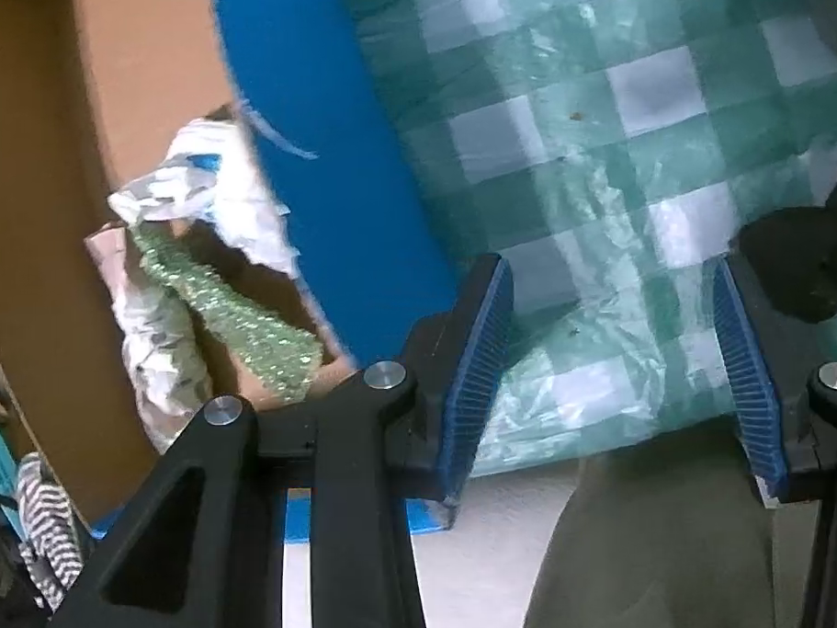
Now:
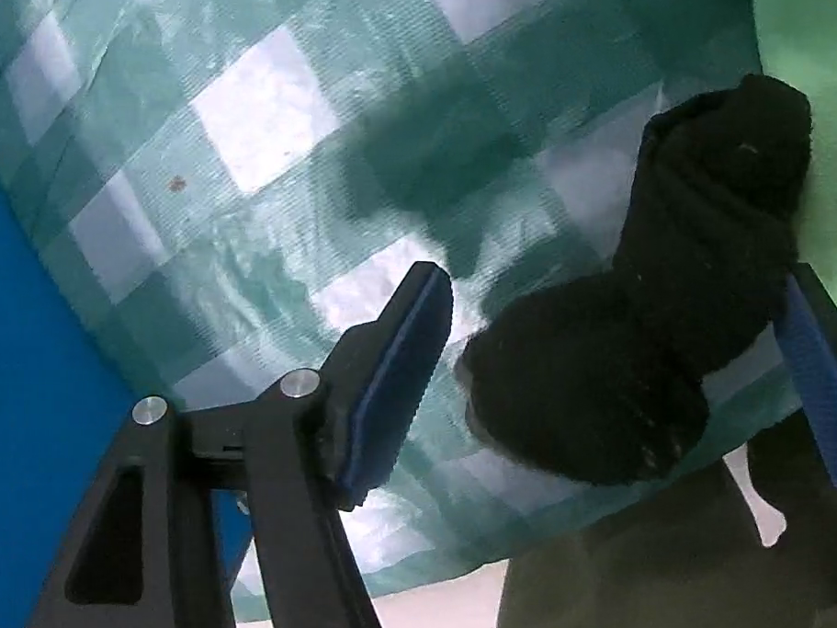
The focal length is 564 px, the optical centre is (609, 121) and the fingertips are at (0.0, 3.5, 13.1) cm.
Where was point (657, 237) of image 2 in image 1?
out of view
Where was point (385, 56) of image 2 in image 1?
[741, 82]
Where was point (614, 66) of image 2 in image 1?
out of view
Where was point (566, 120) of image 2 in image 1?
[821, 139]
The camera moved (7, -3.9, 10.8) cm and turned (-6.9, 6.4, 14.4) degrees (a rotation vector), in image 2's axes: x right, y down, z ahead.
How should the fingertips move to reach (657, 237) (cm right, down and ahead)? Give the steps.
Same point in image 1: out of view, so can't triangulate
Estimated depth ≈ 10.8 cm
Right of the camera = (x - centre x) × depth / focal length = (657 - 609) × 10.8 / 564 = 0.9 cm
Down from the camera = (y - centre y) × depth / focal length = (237 - 121) × 10.8 / 564 = 2.2 cm
Offset = (right, down, depth) - fingertips = (0.9, 2.2, 10.8) - (0.0, 3.5, 13.1) = (0.9, -1.3, -2.3) cm
Is that point where the fingertips would close? maybe
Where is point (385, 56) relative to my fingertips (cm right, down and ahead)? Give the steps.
Same point in image 1: (741, 82)
Lens distortion: too large to triangulate
Estimated depth ≈ 11.8 cm
Right of the camera ≈ -5.0 cm
Down from the camera ≈ -1.4 cm
Offset = (right, down, depth) - fingertips = (-5.0, -1.4, 11.8) - (0.0, 3.5, 13.1) = (-5.0, -4.9, -1.3) cm
Is that point where the fingertips would close? no
